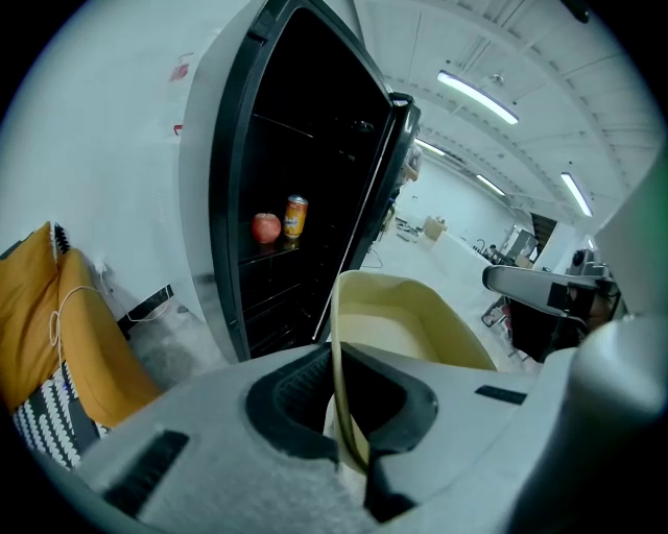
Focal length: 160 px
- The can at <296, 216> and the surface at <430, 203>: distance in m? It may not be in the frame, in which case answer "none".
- Approximately 5.699 m.
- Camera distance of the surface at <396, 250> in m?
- Approximately 2.781 m.
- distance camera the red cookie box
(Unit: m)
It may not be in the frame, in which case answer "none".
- none
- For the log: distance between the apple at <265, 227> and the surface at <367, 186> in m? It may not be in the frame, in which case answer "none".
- Approximately 0.278 m.
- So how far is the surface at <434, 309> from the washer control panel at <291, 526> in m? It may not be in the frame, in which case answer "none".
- none
